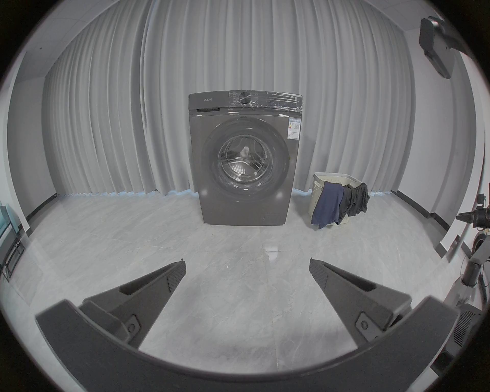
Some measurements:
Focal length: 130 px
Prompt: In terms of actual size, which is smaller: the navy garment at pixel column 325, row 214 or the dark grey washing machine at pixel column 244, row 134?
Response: navy garment

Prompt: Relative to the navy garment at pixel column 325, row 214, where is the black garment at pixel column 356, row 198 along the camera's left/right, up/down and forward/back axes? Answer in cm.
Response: 24.6 right; 10.7 up; 3.1 back

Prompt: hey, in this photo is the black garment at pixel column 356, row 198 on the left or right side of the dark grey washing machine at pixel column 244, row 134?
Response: right

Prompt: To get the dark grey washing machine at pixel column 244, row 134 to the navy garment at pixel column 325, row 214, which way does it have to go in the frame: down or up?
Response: down

